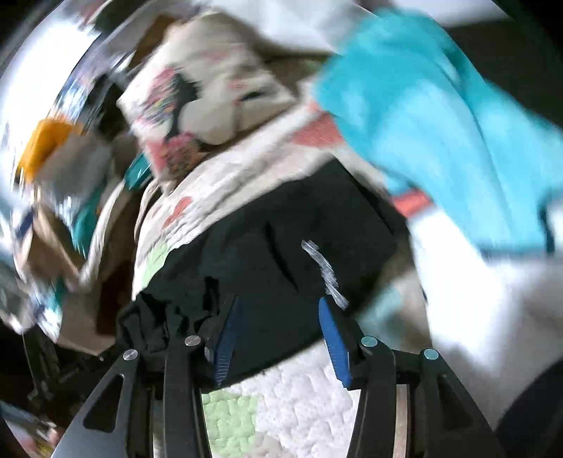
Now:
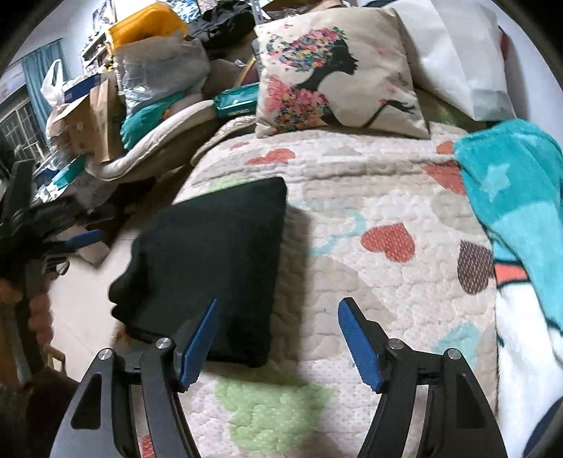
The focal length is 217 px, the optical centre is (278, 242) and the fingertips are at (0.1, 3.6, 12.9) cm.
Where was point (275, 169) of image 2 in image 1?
[179, 223]
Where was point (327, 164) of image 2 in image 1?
[211, 196]
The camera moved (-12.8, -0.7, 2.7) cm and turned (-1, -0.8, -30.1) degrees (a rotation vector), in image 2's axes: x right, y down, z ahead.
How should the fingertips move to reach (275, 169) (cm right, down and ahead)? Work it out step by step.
Same point in image 1: (179, 223)
Lens distortion: too large to triangulate
Estimated depth ~ 33.9 cm
Right of the camera ~ -0.5 cm
Down from the camera ~ -11.9 cm
From the fingertips = (right, down, depth) - fingertips = (-0.5, -11.9, 33.9) - (0.1, 3.6, 12.9) = (-0.6, -15.5, 21.0) cm
Between the fingers? no
